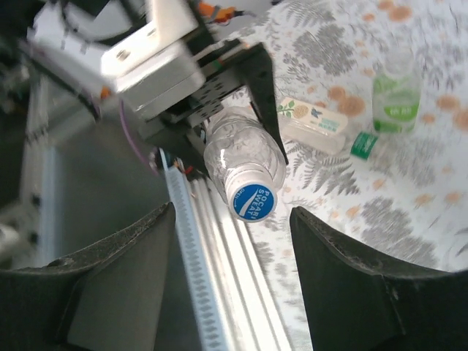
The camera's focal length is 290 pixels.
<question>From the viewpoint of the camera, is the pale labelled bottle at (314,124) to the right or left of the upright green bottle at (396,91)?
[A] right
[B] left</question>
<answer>B</answer>
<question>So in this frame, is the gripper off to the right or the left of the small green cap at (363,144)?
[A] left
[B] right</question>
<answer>A</answer>
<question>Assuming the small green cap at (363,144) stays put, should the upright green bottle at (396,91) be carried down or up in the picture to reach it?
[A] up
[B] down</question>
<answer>B</answer>
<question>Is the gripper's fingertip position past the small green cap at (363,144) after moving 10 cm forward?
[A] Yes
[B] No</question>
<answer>B</answer>
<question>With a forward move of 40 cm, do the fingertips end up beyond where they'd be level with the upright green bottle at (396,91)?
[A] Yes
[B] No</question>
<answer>A</answer>
